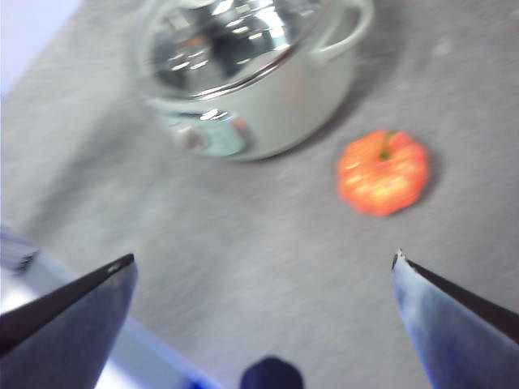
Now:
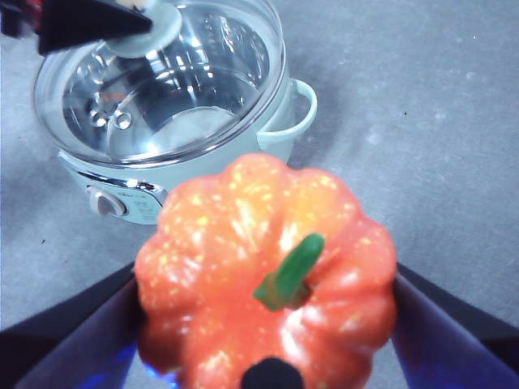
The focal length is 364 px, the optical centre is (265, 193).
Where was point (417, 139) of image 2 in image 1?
[491, 42]
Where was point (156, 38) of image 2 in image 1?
out of view
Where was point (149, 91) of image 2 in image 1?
[218, 41]
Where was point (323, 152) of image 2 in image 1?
[388, 72]
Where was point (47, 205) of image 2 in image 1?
[149, 155]
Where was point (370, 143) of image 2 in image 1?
[438, 55]
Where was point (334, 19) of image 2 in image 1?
out of view
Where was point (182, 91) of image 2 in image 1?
[247, 37]
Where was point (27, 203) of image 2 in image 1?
[134, 155]
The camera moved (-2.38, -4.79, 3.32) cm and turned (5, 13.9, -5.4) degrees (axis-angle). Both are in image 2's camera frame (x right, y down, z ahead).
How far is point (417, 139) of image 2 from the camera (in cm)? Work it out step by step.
Same point in image 1: (491, 42)
Lens distortion: small
Corrected for the turn = (491, 42) rotated by (-5, -13.9, 5.4) degrees = (388, 107)
Disparity in y = 107 − 139 = -32 px
Pixels from centre = 107 − 193 = -86 px
Depth = (focal length × move down − pixels from centre × move ahead) / disparity = (364 × (-4.79) − (-86) × 3.32) / (-32) = (-1743.56 − (-285.52)) / (-32) = -1458.04 / (-32) = 45.6 cm
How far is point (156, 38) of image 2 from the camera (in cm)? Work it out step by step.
Same point in image 1: out of view, so can't triangulate
Depth by eye ≈ 31.4 cm
